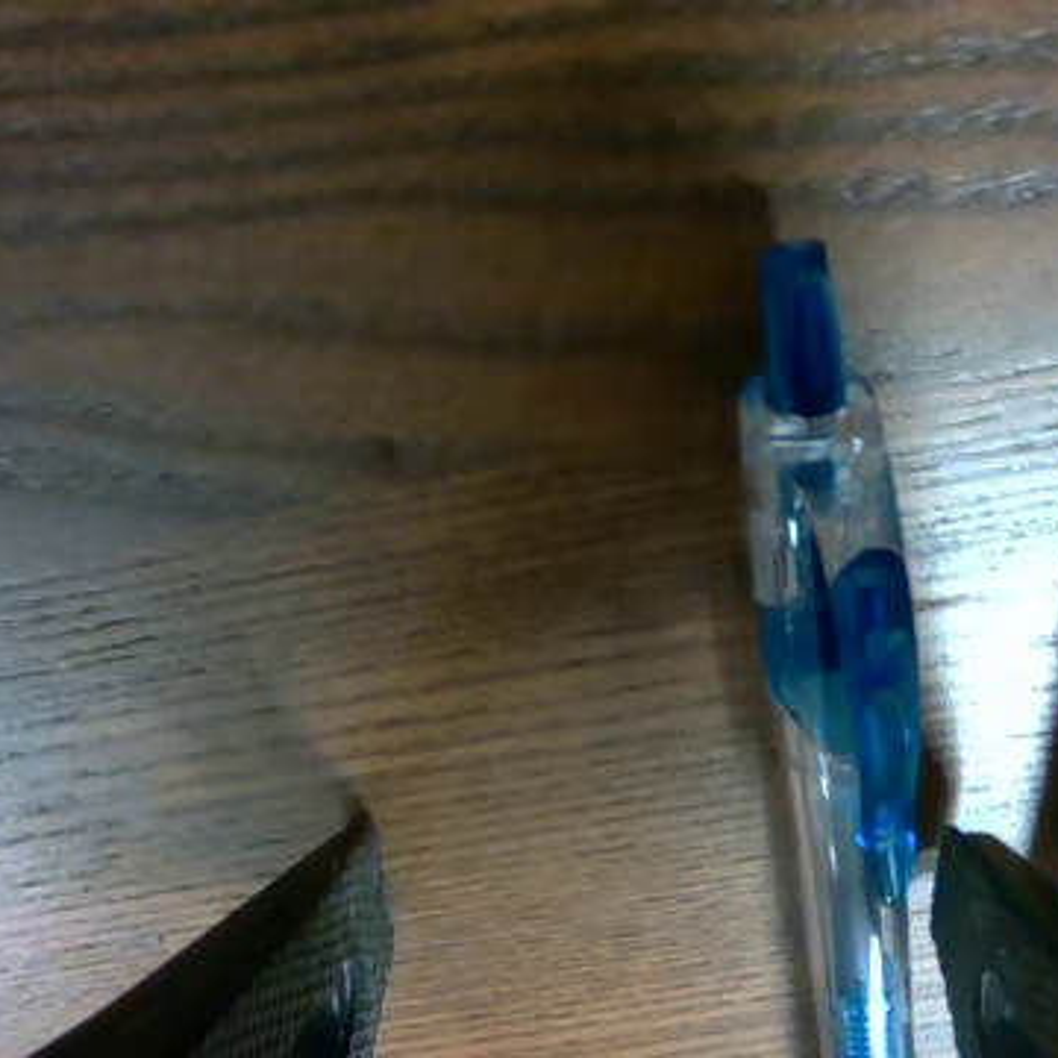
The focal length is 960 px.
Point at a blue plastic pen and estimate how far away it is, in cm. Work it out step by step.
Pixel: (824, 504)
Opposite edges: (767, 661), (912, 641)
Size in pixels = √((912 - 767)² + (661 - 641)²) = 146 px
Actual size ≈ 1.1 cm
Distance = focal length · actual size / size in pixels = 960 · 1.1 / 146 = 7.2 cm
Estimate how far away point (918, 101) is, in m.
0.07
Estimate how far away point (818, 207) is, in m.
0.07
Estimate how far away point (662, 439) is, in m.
0.08
